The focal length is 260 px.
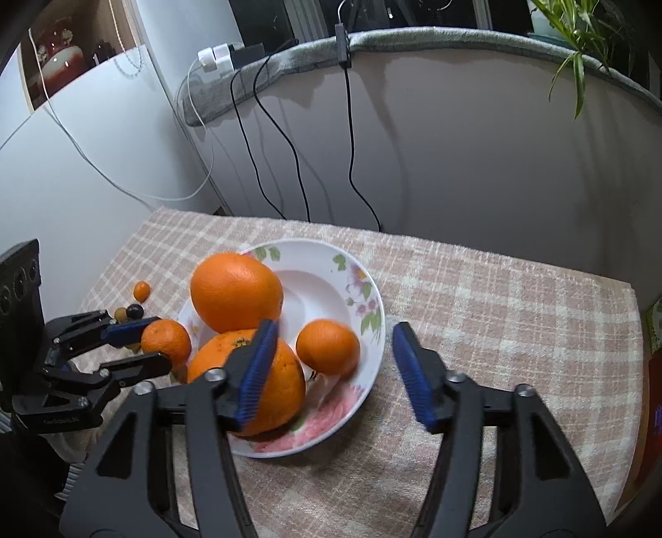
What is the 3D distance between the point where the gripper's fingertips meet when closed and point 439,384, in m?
0.066

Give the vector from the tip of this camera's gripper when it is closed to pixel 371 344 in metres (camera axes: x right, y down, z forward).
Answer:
(0.022, 0.014, 0.020)

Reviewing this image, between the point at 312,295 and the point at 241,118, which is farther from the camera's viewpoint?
the point at 241,118

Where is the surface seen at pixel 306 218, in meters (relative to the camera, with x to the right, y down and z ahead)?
(-0.060, -0.097, 0.567)

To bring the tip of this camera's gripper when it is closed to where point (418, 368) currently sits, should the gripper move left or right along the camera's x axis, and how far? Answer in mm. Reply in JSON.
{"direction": "right", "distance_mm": 30}

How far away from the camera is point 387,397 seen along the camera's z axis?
15.0cm

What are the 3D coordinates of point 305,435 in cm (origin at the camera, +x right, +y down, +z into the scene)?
(-1.5, 9.9, 11.9)

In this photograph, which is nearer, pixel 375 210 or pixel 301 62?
pixel 301 62

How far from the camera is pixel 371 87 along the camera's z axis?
289 millimetres

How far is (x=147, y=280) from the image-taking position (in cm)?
30.6

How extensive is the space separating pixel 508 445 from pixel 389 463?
9.9cm

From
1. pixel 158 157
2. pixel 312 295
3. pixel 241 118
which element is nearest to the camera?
pixel 312 295

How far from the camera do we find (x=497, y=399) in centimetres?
6.5

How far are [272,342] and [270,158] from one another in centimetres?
45.3

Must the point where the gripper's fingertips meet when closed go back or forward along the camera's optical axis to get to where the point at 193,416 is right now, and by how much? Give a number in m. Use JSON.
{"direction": "back", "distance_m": 0.076}

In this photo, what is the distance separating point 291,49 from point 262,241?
0.293m

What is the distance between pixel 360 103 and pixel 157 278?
38.6 centimetres

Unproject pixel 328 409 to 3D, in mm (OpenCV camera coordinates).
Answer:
(-3, 87, 132)

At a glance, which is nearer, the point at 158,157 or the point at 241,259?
the point at 241,259

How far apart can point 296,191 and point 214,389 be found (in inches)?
19.27

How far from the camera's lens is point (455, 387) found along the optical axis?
70 millimetres

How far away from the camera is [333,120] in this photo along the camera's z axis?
0.357 metres

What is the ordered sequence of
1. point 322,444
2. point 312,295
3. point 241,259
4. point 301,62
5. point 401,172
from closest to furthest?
point 322,444 → point 241,259 → point 312,295 → point 301,62 → point 401,172

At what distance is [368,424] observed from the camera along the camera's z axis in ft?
0.462

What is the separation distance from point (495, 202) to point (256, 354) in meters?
0.394

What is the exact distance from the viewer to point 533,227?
0.322 meters

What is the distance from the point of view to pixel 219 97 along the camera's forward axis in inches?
15.08
